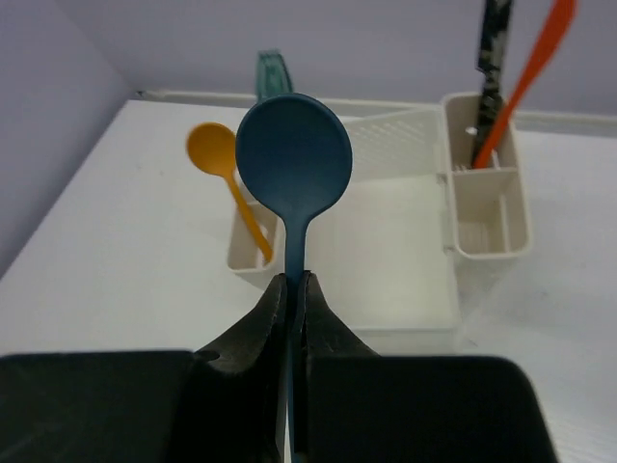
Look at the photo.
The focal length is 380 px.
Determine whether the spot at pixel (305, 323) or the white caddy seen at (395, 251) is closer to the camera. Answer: the spot at pixel (305, 323)
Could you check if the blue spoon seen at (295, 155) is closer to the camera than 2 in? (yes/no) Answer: no
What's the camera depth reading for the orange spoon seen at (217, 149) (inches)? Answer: 11.7 in
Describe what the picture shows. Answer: A black gripper holds a dark blue spoon in front of a white caddy with side pockets that hold colourful utensils, on a white surface.
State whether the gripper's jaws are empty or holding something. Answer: Holding something
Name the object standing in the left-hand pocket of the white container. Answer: An orange spoon
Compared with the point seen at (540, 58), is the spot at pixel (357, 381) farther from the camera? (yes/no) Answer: no
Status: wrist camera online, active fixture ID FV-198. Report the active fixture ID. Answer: FV-198
